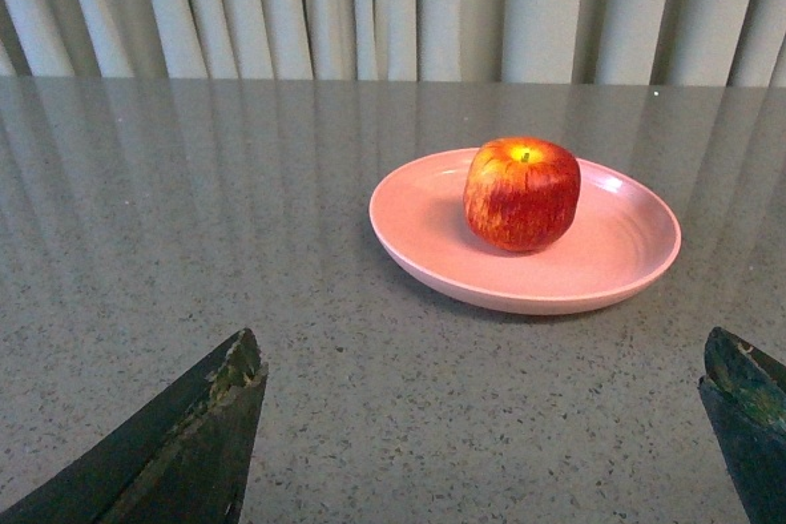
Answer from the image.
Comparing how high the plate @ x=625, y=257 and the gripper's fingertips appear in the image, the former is higher.
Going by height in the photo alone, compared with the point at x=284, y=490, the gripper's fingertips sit higher.
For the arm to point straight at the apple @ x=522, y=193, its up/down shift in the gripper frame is 65 millimeters down.
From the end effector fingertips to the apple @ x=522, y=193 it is 206 millimeters.
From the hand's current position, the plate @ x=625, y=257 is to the right.
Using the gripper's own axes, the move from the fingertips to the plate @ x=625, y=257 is 116 millimeters right, 114 millimeters down and 198 millimeters forward.
